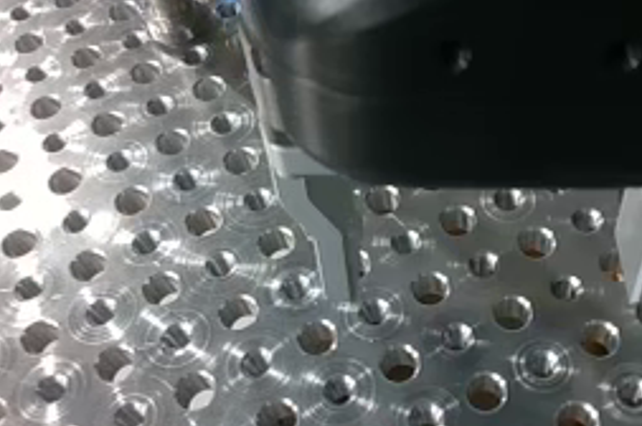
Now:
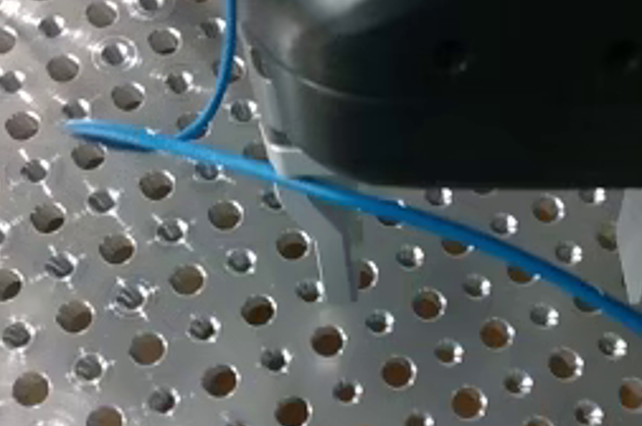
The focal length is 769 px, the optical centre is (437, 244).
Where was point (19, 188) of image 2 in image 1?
out of view
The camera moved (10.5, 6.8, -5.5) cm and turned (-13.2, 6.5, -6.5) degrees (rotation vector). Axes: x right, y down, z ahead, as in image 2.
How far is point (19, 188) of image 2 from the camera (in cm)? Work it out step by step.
In image 1: out of view, so can't triangulate
Depth ≈ 20.6 cm
